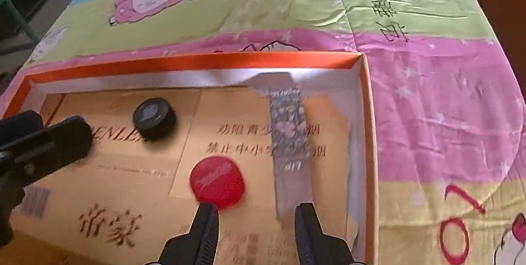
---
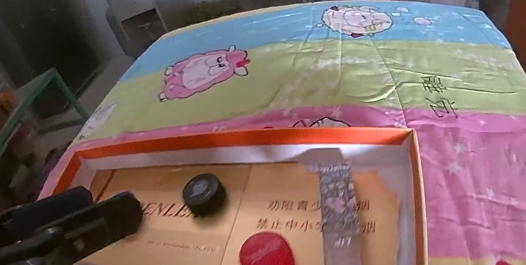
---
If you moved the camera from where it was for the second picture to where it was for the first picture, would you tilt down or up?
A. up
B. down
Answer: B.
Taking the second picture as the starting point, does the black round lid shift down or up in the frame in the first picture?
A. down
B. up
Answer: B.
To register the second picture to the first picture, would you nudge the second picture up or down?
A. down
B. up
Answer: B.
